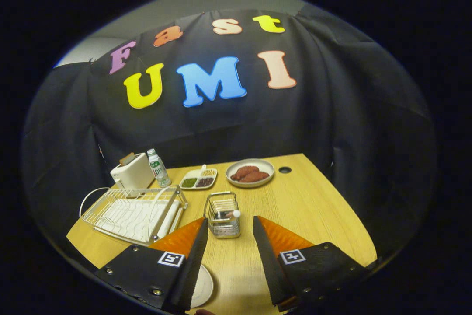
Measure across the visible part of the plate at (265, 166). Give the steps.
Actual size ≈ 20.0 cm
Edge pixels: (226, 173), (273, 173)
Apparent size = 273 - 226 = 47 px
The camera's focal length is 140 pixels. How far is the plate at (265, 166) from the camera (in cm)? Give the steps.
Depth = focal length * actual size / apparent size = 140 * 20.0 / 47 = 59.6 cm
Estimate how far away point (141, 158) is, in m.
0.597
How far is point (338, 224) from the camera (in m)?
0.258
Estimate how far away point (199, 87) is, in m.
0.646
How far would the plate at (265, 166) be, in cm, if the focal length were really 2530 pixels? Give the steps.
Depth = focal length * actual size / apparent size = 2530 * 20.0 / 47 = 1076.6 cm
